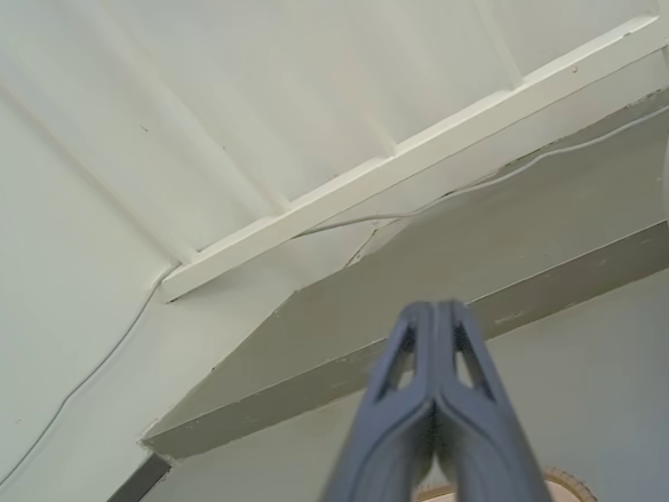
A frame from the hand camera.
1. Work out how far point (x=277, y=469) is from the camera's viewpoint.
It's 32.9 in away.
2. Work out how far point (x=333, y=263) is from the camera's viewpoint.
It's 44.0 in away.
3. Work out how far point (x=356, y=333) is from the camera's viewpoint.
It's 33.4 in away.
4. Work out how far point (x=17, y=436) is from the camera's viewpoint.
It's 35.3 in away.
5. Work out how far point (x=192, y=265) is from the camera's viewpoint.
It's 36.9 in away.
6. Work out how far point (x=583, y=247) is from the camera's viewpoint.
It's 26.6 in away.
